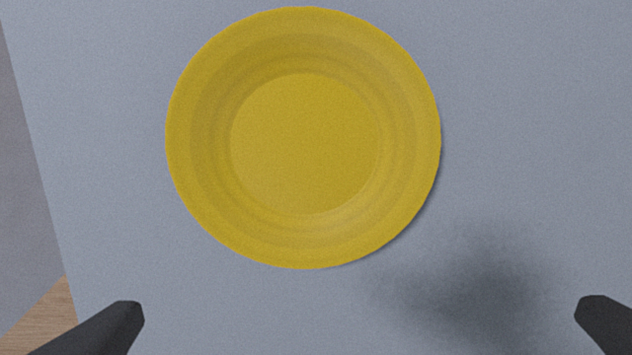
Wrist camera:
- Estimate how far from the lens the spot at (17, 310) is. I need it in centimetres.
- 65.5cm.
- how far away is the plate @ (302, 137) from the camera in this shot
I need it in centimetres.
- I'd estimate 29.0cm.
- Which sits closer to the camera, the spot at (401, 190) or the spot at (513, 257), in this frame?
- Looks like the spot at (401, 190).
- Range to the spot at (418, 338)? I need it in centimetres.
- 38.3cm.
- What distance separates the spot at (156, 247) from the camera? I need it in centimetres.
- The spot at (156, 247) sits about 33.3cm away.
